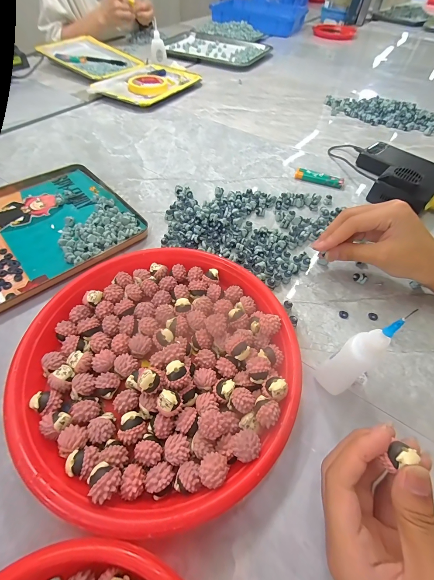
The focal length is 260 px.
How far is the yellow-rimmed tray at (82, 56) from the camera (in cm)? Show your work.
Edge pixels: (35, 47), (142, 63)
Physical size ≈ 30.4 cm
Size in the image = √((142 - 35)² + (63 - 47)²) = 108 px
Depth = focal length · physical size / size in the image = 260 · 30.4 / 108 = 73.2 cm
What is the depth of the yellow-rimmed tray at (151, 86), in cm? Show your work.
Edge pixels: (88, 91), (201, 77)
Physical size ≈ 29.2 cm
Size in the image = √((201 - 88)² + (91 - 77)²) = 114 px
Depth = focal length · physical size / size in the image = 260 · 29.2 / 114 = 66.6 cm
